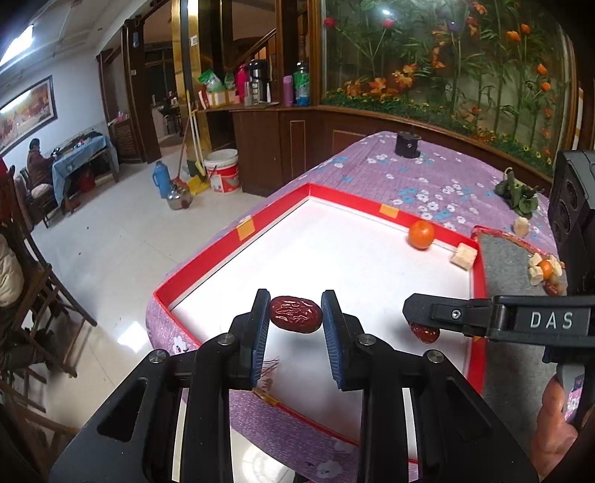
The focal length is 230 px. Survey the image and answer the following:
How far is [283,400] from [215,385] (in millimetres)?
103

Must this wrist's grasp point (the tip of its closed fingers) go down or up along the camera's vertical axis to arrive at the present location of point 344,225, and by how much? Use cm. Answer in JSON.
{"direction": "up", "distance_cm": 5.7}

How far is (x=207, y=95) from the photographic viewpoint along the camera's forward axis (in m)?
1.539

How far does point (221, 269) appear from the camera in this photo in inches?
8.96

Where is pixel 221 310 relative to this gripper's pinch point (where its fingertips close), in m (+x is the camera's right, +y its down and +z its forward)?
(-0.065, 0.025, 0.060)

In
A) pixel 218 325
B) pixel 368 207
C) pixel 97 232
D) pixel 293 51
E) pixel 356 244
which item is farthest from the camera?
pixel 97 232

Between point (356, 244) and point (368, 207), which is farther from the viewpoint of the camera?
point (368, 207)

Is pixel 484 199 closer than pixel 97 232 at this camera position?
Yes

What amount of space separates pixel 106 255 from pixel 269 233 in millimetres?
1820

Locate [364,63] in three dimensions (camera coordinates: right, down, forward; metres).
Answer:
(0.443, -1.134, 1.067)

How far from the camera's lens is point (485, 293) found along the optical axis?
0.166 m

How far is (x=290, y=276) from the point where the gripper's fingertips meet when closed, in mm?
94

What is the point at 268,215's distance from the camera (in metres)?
0.277

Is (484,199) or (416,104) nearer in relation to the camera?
(484,199)

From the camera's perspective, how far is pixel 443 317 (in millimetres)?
101

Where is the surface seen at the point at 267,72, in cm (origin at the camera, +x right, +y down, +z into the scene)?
(-21.8, -137.1, 146.1)

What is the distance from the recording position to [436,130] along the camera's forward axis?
3.411 feet

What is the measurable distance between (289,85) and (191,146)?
1.181 meters

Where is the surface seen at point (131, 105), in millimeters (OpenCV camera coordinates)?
(-2444, -2063, 2309)

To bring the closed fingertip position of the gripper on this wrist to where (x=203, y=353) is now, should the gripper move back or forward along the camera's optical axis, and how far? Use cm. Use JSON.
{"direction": "back", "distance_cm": 6.2}

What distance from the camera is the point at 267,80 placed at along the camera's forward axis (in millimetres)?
1489

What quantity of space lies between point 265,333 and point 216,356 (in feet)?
0.108

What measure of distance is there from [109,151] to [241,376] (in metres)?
3.641

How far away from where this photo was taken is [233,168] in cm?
183.5

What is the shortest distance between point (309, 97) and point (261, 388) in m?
1.603

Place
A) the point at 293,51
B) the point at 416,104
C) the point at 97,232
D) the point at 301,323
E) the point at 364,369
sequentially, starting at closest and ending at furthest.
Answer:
the point at 364,369 < the point at 301,323 < the point at 416,104 < the point at 293,51 < the point at 97,232

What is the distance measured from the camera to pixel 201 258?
0.678 feet
